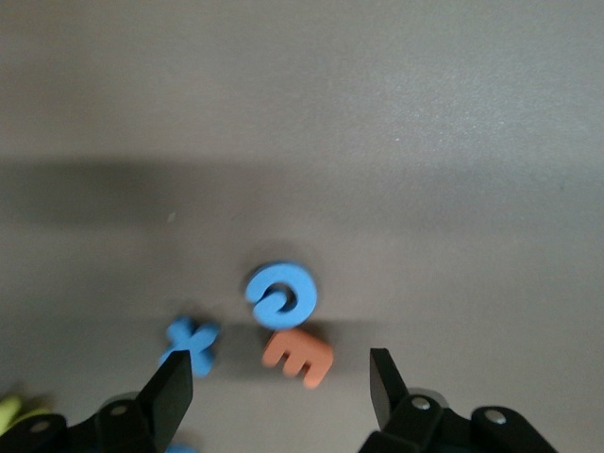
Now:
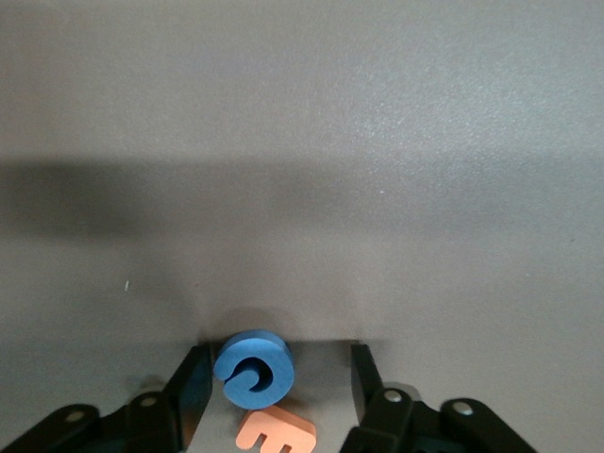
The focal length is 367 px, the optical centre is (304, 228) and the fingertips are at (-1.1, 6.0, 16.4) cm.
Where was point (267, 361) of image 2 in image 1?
[293, 286]
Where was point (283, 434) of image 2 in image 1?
[304, 353]
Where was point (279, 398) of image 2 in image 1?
[302, 320]
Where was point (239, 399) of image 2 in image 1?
[266, 321]
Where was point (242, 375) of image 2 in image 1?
[270, 297]
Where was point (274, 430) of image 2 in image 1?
[296, 349]
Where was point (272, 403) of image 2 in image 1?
[296, 324]
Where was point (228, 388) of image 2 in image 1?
[258, 310]
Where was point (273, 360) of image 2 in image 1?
[298, 285]
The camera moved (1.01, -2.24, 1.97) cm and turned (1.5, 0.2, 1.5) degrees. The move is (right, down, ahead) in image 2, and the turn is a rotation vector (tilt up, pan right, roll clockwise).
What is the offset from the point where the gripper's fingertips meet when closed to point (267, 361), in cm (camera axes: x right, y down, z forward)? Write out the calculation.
Match in image 1: (293, 286)
Lens distortion: small
With the camera's turn undone = (293, 286) rotated by (-1.5, -0.2, -1.5) degrees = (293, 296)
Parallax in y = 296 - 361 = -65 px
Pixels from centre = 296 - 228 = 68 px
Depth = (focal length × move down - pixels from centre × move ahead) / parallax = (367 × (-2.24) - 68 × 1.97) / (-65) = (-822.08 - 133.96) / (-65) = -956.04 / (-65) = 14.7 cm
Right of the camera = (x - centre x) × depth / focal length = (267 - 304) × 14.7 / 367 = -1.5 cm
Down from the camera = (y - centre y) × depth / focal length = (361 - 228) × 14.7 / 367 = 5.3 cm
Offset = (right, down, depth) - fingertips = (-1.5, 5.3, 14.7) - (-1.1, 6.0, 16.4) = (-0.4, -0.7, -1.7) cm
Between the fingers? yes
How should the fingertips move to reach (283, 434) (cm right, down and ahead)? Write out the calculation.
Match in image 1: (304, 353)
Lens distortion: small
With the camera's turn undone = (304, 353) rotated by (-1.5, -0.2, -1.5) degrees = (306, 364)
Parallax in y = 364 - 434 = -70 px
Pixels from centre = 364 - 228 = 136 px
Depth = (focal length × move down - pixels from centre × move ahead) / parallax = (367 × (-2.24) - 136 × 1.97) / (-70) = (-822.08 - 267.92) / (-70) = -1090 / (-70) = 15.6 cm
Right of the camera = (x - centre x) × depth / focal length = (283 - 304) × 15.6 / 367 = -0.9 cm
Down from the camera = (y - centre y) × depth / focal length = (434 - 228) × 15.6 / 367 = 8.8 cm
Offset = (right, down, depth) - fingertips = (-0.9, 8.8, 15.6) - (-1.1, 6.0, 16.4) = (0.2, 2.8, -0.8) cm
Between the fingers? no
